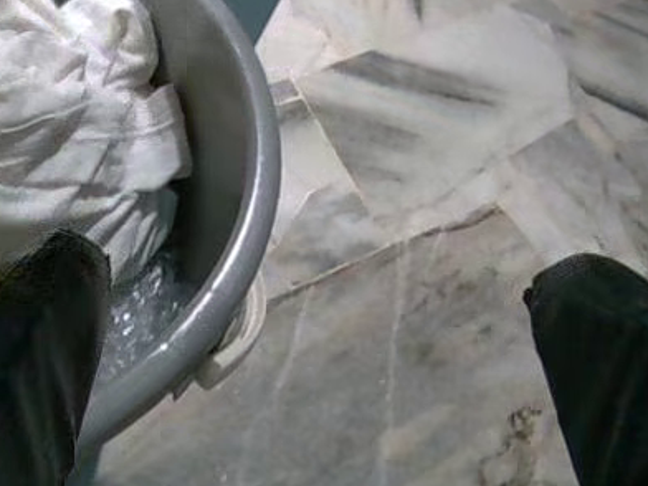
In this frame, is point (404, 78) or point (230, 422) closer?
point (230, 422)

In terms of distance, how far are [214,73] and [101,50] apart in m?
0.06

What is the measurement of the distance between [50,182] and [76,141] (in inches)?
0.98

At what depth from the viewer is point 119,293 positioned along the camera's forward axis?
1.143 feet

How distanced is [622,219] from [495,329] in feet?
1.30

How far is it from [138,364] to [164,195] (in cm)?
15.3

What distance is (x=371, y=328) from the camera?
964mm

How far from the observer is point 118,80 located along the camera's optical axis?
34.2 centimetres

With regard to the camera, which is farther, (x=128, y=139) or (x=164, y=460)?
(x=164, y=460)

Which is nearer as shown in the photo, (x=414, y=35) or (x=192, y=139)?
(x=192, y=139)

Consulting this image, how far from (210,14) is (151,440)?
0.58 metres

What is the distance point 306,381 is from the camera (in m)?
0.89

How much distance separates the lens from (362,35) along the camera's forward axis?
49.26 inches

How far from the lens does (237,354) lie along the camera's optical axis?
27.0cm

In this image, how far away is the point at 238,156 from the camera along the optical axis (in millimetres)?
328

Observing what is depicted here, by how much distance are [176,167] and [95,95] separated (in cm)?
5.6

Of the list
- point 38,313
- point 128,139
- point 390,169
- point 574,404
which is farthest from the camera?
point 390,169

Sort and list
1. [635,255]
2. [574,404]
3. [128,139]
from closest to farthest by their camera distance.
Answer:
[574,404]
[128,139]
[635,255]

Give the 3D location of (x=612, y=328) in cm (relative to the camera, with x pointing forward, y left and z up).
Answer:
(8.3, -3.4, -1.0)

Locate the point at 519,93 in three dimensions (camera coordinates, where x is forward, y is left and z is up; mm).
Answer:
(1328, -370, 284)

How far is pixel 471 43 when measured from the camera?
134.9 cm

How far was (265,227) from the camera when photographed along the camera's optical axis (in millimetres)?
278

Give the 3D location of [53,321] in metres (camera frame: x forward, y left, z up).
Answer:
(0.075, 0.032, -0.009)
